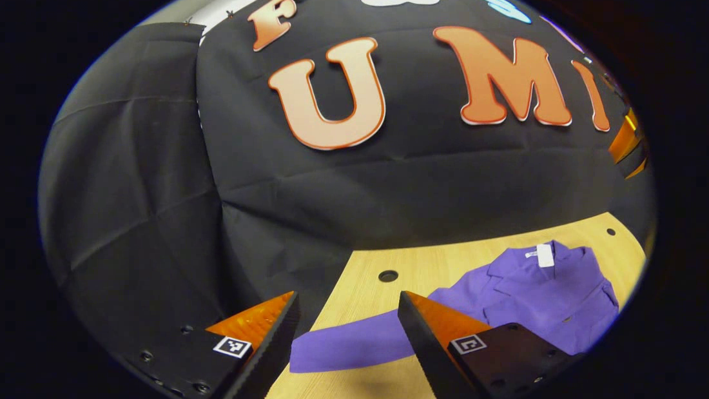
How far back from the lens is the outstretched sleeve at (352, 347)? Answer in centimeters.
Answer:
Approximately 30.5cm.
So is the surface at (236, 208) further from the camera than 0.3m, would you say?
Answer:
Yes.
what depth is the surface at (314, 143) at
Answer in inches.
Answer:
Approximately 21.8in.
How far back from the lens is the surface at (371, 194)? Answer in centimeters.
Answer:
Approximately 60.2cm.
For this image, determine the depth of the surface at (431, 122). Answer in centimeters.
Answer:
Approximately 45.6cm.
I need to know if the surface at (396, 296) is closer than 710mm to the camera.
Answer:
Yes.
